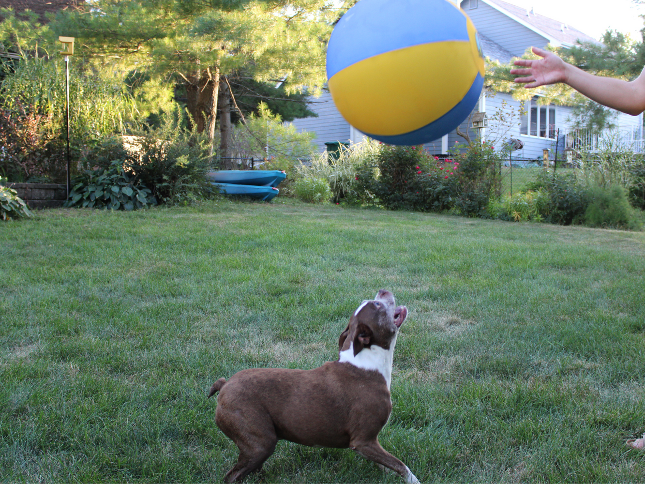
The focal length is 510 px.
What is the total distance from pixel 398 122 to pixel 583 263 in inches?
162

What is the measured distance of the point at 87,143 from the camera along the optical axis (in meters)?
9.32

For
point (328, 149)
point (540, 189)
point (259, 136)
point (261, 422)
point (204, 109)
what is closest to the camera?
point (261, 422)

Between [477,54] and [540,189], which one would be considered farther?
[540,189]

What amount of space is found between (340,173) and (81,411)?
10.9 meters

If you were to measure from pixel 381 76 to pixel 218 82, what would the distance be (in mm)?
10958

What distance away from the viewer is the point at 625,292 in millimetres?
4295

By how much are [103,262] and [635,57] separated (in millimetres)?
10279

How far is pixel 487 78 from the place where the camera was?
13.6 m

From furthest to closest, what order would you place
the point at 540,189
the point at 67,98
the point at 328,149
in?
the point at 328,149
the point at 540,189
the point at 67,98

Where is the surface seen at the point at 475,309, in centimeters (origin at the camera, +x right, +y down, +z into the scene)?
(113, 50, 383)

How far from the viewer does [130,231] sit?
6553mm

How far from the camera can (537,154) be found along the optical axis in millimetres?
20138

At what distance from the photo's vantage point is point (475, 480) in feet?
6.24

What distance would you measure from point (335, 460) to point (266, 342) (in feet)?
3.85

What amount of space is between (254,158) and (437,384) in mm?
12196

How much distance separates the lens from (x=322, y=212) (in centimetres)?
981

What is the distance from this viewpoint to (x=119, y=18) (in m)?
10.2

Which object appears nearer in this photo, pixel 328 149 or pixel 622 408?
pixel 622 408

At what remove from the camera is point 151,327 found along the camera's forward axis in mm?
3297

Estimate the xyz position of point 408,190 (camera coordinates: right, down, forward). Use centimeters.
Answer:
(192, -115, 1160)

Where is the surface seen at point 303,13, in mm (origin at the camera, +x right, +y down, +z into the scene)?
(-429, -5154, 11586)

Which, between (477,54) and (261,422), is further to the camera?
(477,54)
